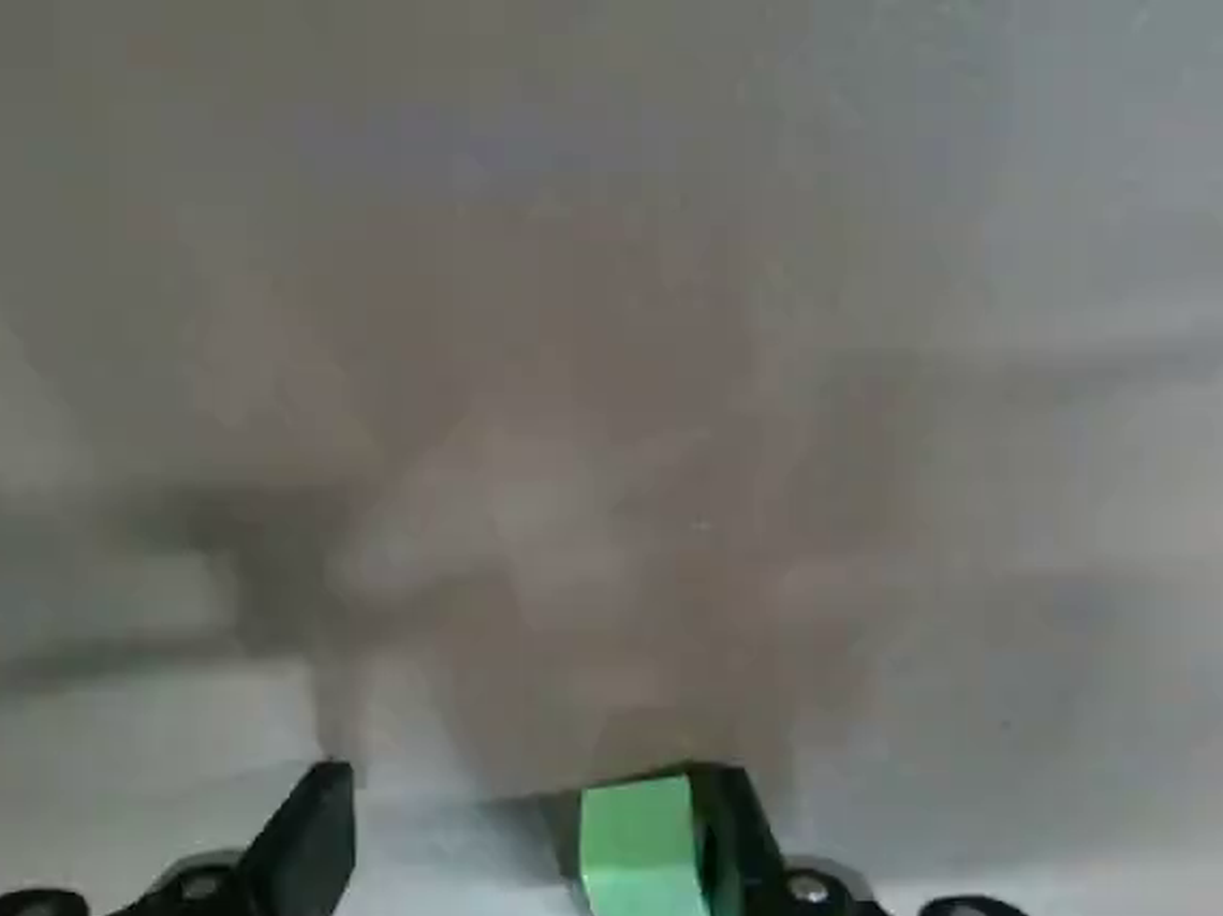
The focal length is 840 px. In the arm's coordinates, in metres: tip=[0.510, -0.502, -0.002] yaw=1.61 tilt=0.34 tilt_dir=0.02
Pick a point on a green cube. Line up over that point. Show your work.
Green cube: at (642, 861)
Where the gripper would land: (532, 796)
Gap right in the image ~ 0.019 m
Gap up in the image ~ 0.007 m, after correcting for the viewing angle (in raw pixels, the point is below the landing spot)
Image right, in the arm's axes = (cos(yaw), sin(yaw)) = (cos(1.61), sin(1.61)) = (-0.039, 0.999)
Image up, in the arm's axes = (-sin(yaw), cos(yaw)) = (-0.999, -0.039)
Move = gap right * image right + gap up * image up = 0.019 * (-0.039, 0.999) + 0.007 * (-0.999, -0.039) = (-0.008, 0.019) m
Target = tip + move = (0.510, -0.502) + (-0.008, 0.019) = (0.502, -0.483) m
Distance to move = sqrt((-0.008)**2 + 0.019**2) = 0.021 m
Already lined up (within 0.02 m)? 0.021 >= 0.02, so no
